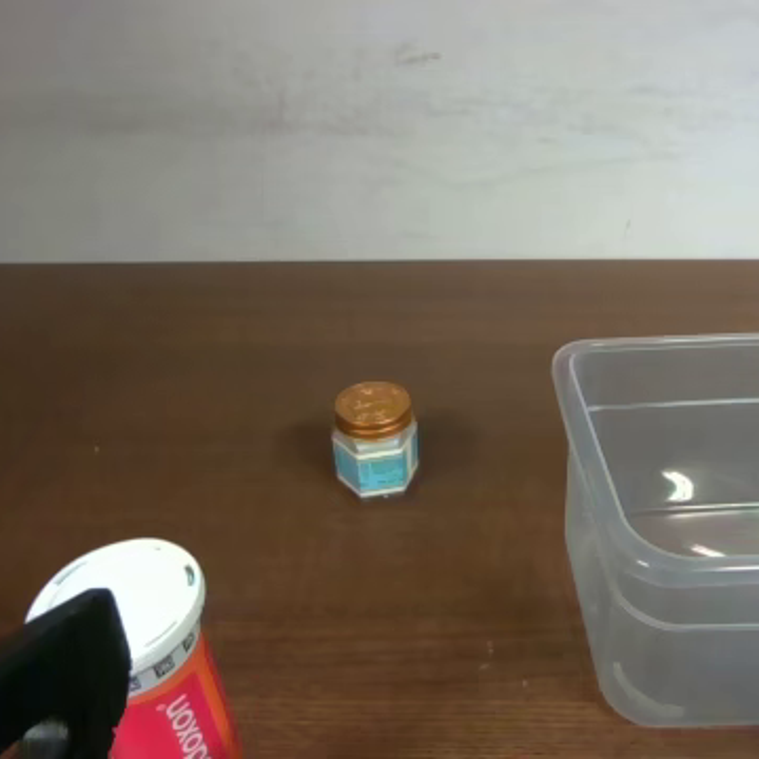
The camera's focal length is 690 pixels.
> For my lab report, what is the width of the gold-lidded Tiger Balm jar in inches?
around 1.6 inches
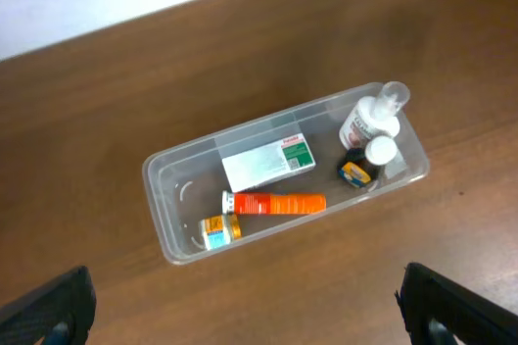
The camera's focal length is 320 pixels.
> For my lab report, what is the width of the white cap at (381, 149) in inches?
around 1.4 inches
